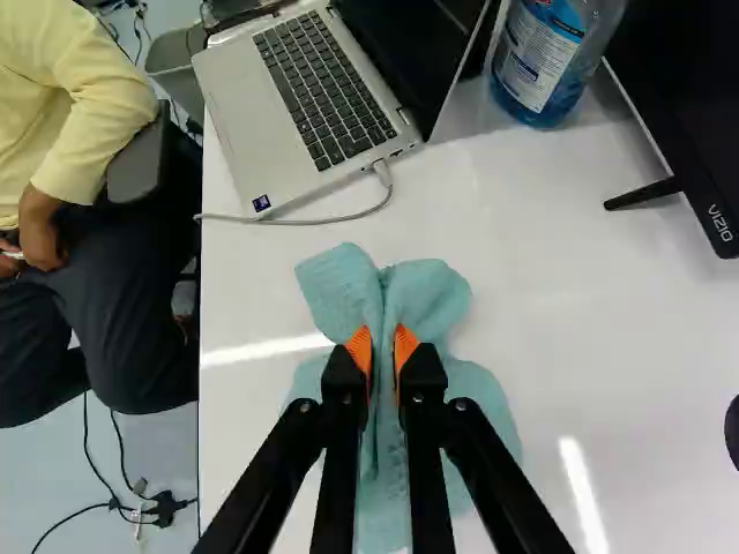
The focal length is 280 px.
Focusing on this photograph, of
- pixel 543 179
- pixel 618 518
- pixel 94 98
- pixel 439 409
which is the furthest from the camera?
pixel 94 98

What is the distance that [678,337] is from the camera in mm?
246

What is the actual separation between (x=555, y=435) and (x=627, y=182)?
27.5cm

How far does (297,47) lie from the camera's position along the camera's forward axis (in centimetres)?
38.4

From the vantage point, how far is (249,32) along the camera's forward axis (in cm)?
40.6

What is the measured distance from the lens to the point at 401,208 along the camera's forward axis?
308 millimetres

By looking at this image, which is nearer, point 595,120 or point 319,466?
point 319,466

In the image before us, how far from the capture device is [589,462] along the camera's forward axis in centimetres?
22.4

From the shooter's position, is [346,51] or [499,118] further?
[346,51]

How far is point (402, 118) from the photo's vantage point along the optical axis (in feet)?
1.086

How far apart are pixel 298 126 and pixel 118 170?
0.351 meters

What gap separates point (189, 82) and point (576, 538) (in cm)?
163.8

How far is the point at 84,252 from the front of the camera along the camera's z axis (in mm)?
491

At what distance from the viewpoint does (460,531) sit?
0.709ft

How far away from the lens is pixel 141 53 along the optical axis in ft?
5.519

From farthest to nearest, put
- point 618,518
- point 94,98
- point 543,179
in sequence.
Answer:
point 94,98 > point 543,179 > point 618,518

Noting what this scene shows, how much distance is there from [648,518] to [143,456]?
142.6 centimetres

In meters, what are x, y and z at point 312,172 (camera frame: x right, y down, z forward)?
(-0.078, -0.134, 0.319)

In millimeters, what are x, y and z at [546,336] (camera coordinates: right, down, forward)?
(156, 45, 256)

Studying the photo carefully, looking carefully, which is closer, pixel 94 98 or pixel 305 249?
pixel 305 249

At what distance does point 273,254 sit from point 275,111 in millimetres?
198

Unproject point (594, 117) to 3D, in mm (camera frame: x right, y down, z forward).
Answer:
(255, -203, 322)

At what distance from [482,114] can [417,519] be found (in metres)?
0.397
